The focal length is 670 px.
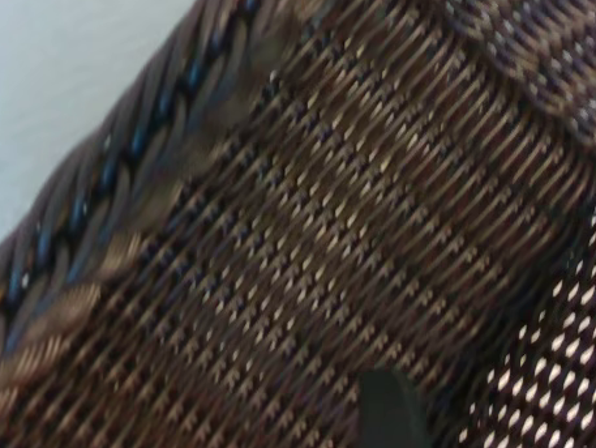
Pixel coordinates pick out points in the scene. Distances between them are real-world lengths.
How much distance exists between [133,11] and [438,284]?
0.478 ft

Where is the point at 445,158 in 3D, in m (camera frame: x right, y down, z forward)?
(0.054, -0.024, 0.248)

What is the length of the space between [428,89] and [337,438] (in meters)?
0.13

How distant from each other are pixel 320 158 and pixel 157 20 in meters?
0.07

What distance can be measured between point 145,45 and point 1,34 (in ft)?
0.15

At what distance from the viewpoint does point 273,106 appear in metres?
0.23

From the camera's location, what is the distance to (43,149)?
0.717 ft

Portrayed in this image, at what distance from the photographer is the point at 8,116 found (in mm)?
215

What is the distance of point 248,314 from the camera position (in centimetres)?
24.0

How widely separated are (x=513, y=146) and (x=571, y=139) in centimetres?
2.4

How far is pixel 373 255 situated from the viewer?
0.25m

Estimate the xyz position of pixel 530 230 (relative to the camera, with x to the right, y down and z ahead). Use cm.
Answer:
(8.7, 0.2, 26.0)

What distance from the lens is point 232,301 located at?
0.24m

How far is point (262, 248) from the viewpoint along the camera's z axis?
0.24m

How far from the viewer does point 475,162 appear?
0.25m

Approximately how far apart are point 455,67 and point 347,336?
0.10m

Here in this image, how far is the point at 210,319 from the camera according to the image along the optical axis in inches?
9.33

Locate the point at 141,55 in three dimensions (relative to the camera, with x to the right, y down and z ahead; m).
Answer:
(-0.052, -0.056, 0.221)
